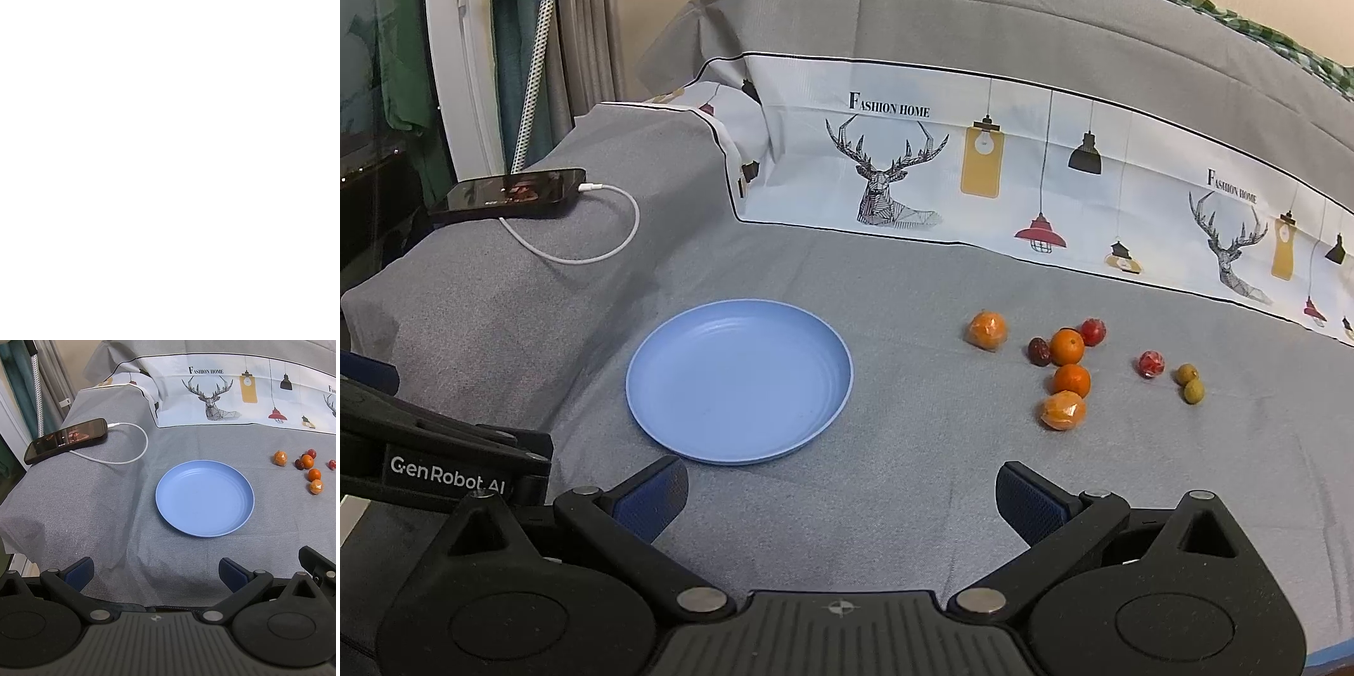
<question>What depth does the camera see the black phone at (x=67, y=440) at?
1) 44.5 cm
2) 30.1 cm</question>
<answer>2) 30.1 cm</answer>
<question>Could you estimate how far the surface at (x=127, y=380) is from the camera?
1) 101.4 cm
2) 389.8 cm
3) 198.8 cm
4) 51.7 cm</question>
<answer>4) 51.7 cm</answer>
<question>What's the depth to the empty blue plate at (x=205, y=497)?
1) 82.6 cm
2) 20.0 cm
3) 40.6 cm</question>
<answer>3) 40.6 cm</answer>
